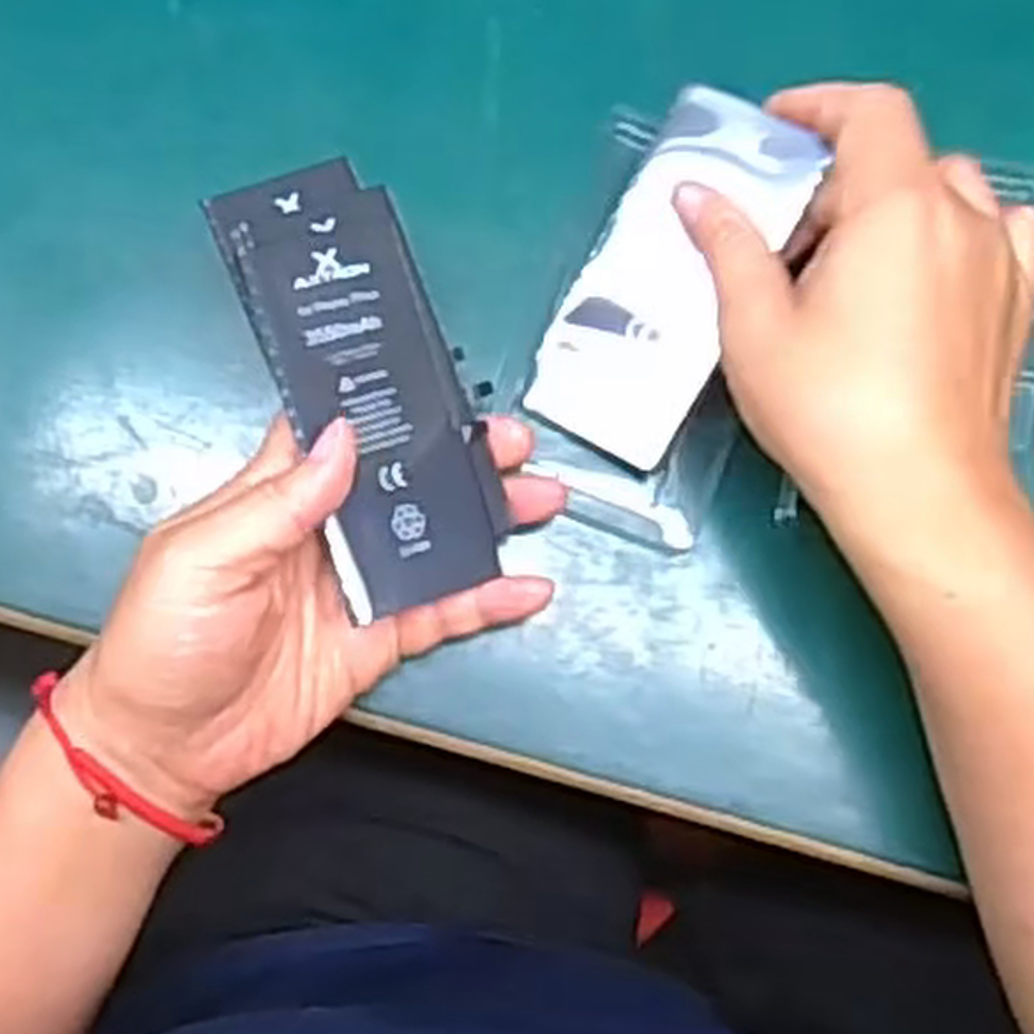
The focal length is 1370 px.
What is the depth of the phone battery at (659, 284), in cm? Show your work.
Endpoints: (766, 109), (573, 441)
Real size ≈ 11.6 cm
Size in the image = √((766 - 573)² + (441 - 109)²) = 384 px
Depth = focal length · real size / size in the image = 1370 · 11.6 / 384 = 41.4 cm
